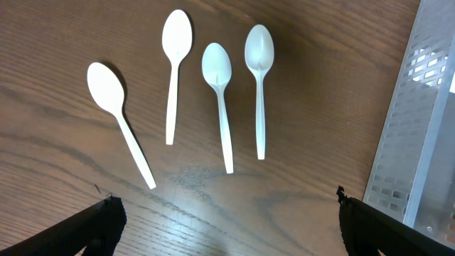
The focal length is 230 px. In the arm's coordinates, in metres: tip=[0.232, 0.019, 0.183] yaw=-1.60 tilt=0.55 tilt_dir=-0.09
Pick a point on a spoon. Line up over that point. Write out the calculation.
Spoon: pixel (104, 85)
Going straight down, the gripper lands at: (222, 170)
Offset right in the image ≈ -0.147 m
Offset up in the image ≈ 0.103 m
Image right, in the arm's axes = (cos(yaw), sin(yaw)) = (cos(-1.60), sin(-1.60)) = (-0.029, -1.000)
Image up, in the arm's axes = (-sin(yaw), cos(yaw)) = (1.000, -0.029)
Move = offset right * image right + offset up * image up = -0.147 * (-0.029, -1.000) + 0.103 * (1.000, -0.029) = (0.107, 0.144) m
Target = tip + move = (0.232, 0.019) + (0.107, 0.144) = (0.339, 0.163) m
Length of the move = sqrt(0.107^2 + 0.144^2) = 0.179 m
Lined up to begin with (within 0.02 m)? 0.179 >= 0.02, so no
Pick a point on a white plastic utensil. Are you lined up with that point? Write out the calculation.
White plastic utensil: pixel (178, 34)
Going straight down, the gripper lands at: (222, 170)
Offset right in the image ≈ -0.059 m
Offset up in the image ≈ 0.170 m
Image right, in the arm's axes = (cos(yaw), sin(yaw)) = (cos(-1.60), sin(-1.60)) = (-0.029, -1.000)
Image up, in the arm's axes = (-sin(yaw), cos(yaw)) = (1.000, -0.029)
Move = offset right * image right + offset up * image up = -0.059 * (-0.029, -1.000) + 0.170 * (1.000, -0.029) = (0.172, 0.054) m
Target = tip + move = (0.232, 0.019) + (0.172, 0.054) = (0.404, 0.073) m
Length of the move = sqrt(0.172^2 + 0.054^2) = 0.180 m
Lined up (within 0.02 m)? 0.180 >= 0.02, so no
